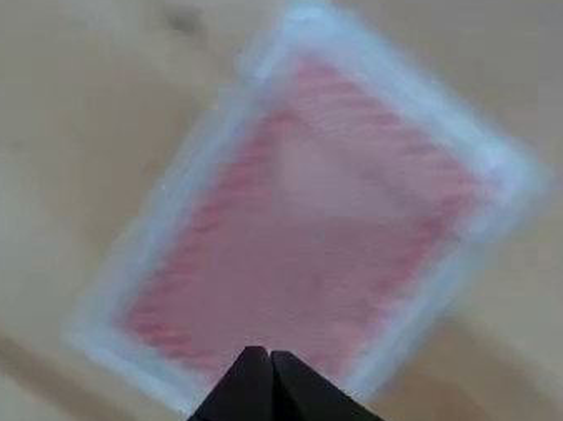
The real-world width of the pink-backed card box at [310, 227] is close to 10.4cm.
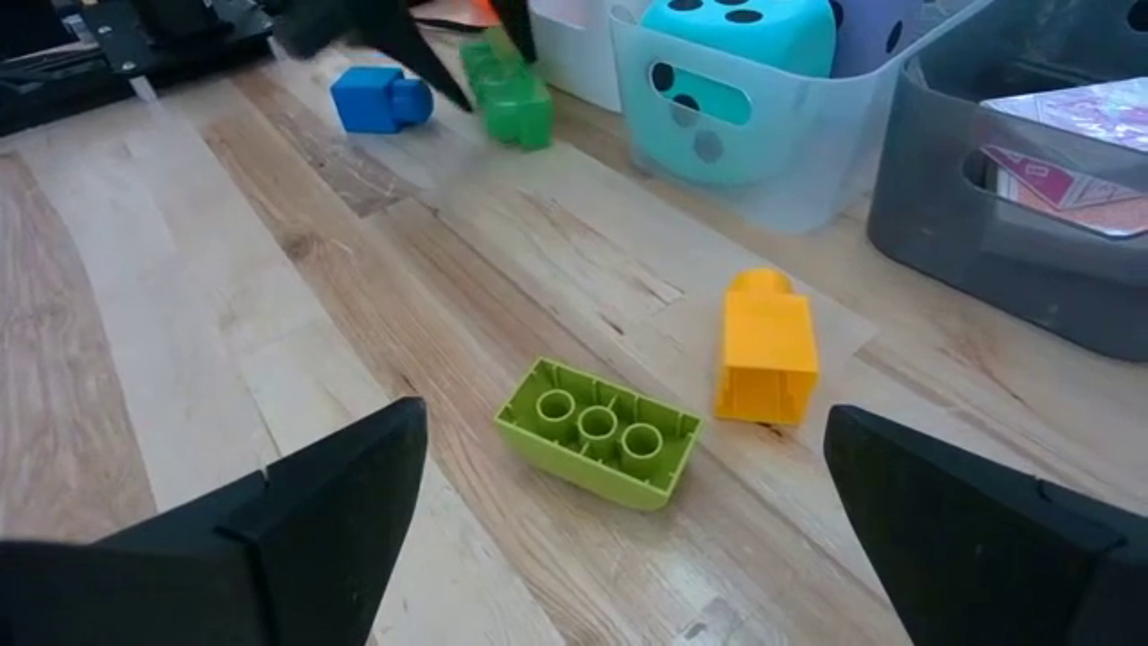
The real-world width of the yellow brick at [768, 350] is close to 3.2cm.
